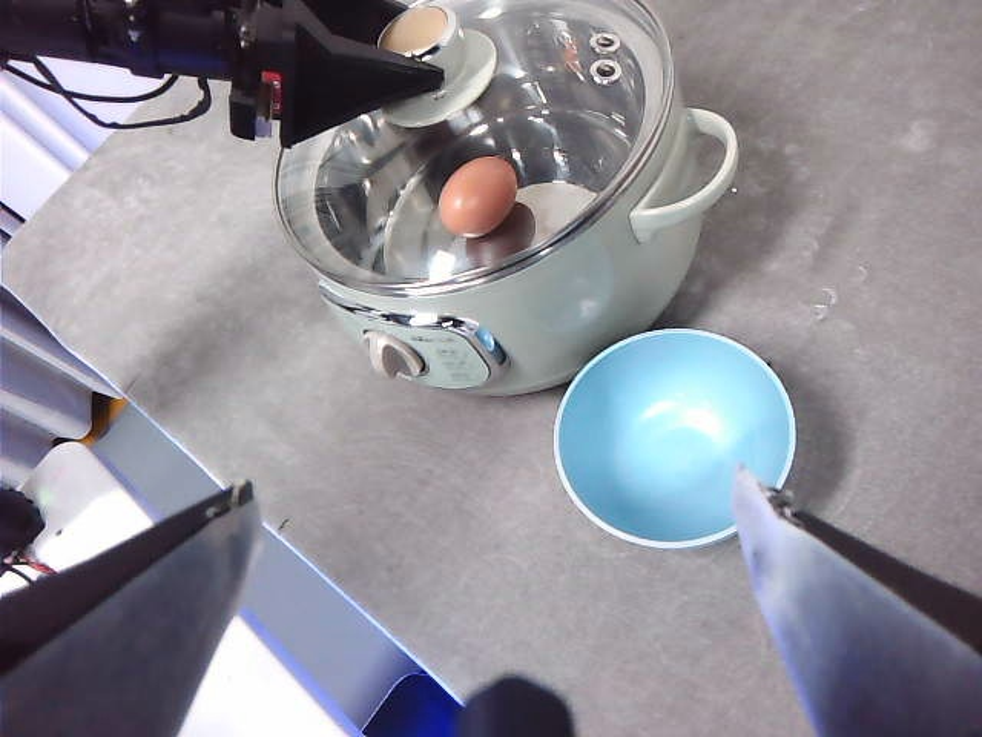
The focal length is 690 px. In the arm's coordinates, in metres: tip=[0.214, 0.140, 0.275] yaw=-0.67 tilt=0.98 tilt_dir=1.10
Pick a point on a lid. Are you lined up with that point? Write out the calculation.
Lid: pixel (568, 140)
Where the gripper would land if lowered vertically: (649, 698)
Gap right in the picture ≈ -0.010 m
Gap up in the picture ≈ 0.340 m
Picture right, in the arm's axes = (cos(yaw), sin(yaw)) = (cos(-0.67), sin(-0.67)) = (0.784, -0.621)
Picture up, in the arm's axes = (-sin(yaw), cos(yaw)) = (0.621, 0.784)
Move = gap right * picture right + gap up * picture up = -0.010 * (0.784, -0.621) + 0.340 * (0.621, 0.784) = (0.203, 0.273) m
New position = tip + move = (0.214, 0.140) + (0.203, 0.273) = (0.417, 0.413) m
Distance to move = sqrt(0.203^2 + 0.273^2) = 0.340 m
Lined up (within 0.02 m)? 0.340 >= 0.02, so no
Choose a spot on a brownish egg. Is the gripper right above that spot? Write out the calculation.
Brownish egg: pixel (479, 197)
Where the gripper would land if lowered vertically: (649, 698)
Gap right in the picture ≈ -0.064 m
Gap up in the picture ≈ 0.273 m
Picture right, in the arm's axes = (cos(yaw), sin(yaw)) = (cos(-0.67), sin(-0.67)) = (0.784, -0.621)
Picture up, in the arm's axes = (-sin(yaw), cos(yaw)) = (0.621, 0.784)
Move = gap right * picture right + gap up * picture up = -0.064 * (0.784, -0.621) + 0.273 * (0.621, 0.784) = (0.119, 0.254) m
New position = tip + move = (0.214, 0.140) + (0.119, 0.254) = (0.333, 0.394) m
Distance to move = sqrt(0.119^2 + 0.254^2) = 0.280 m
Lined up (within 0.02 m)? 0.280 >= 0.02, so no
